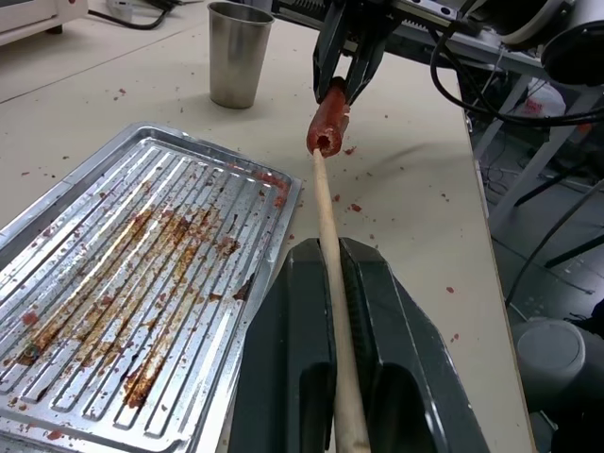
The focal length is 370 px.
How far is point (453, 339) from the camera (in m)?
0.23
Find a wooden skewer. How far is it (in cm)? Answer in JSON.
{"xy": [325, 226], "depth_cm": 10.8}
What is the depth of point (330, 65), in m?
0.22
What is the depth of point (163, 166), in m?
0.29
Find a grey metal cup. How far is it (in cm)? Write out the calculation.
Location: (238, 55)
Edges: (209, 50), (263, 62)
Apparent size = sqrt((263 - 209)^2 + (62 - 50)^2) = 55 px
Real size: about 5.4 cm
Depth = focal length * real size / apparent size = 370 * 5.4 / 55 = 36.3 cm
